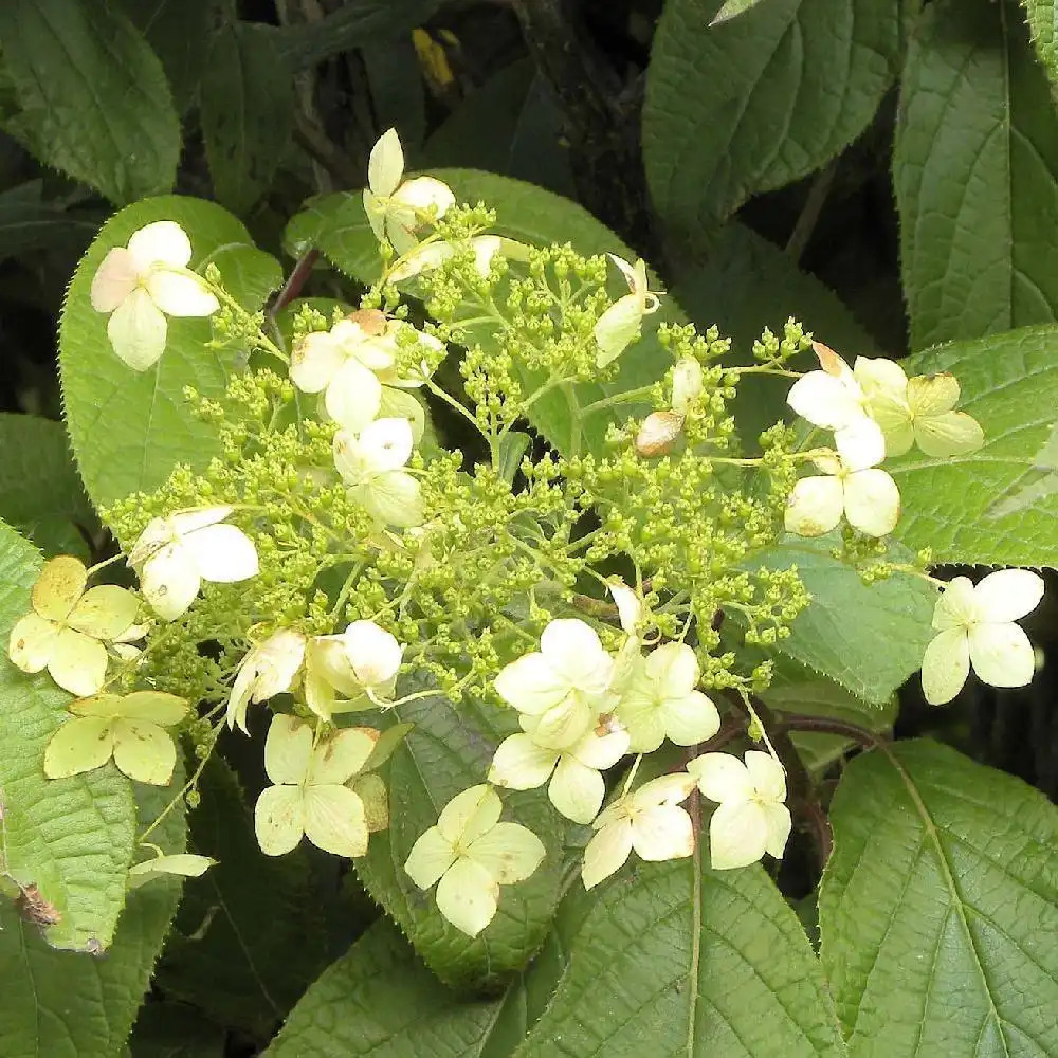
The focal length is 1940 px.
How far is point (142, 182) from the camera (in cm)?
47.0
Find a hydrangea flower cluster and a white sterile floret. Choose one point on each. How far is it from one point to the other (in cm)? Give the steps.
Hydrangea flower cluster: at (482, 560), depth ≈ 35.4 cm
White sterile floret: at (473, 858), depth ≈ 36.0 cm
Difference in the image plane ≈ 5.6 cm
Depth difference = 36.0 - 35.4 = 0.6 cm
Total distance = sqrt(difference in the image plane^2 + depth difference^2) = sqrt(5.6^2 + 0.6^2) = 5.6 cm
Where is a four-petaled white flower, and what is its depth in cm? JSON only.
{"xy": [148, 291], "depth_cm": 37.5}
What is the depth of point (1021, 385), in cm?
44.9
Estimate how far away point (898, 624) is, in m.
0.43
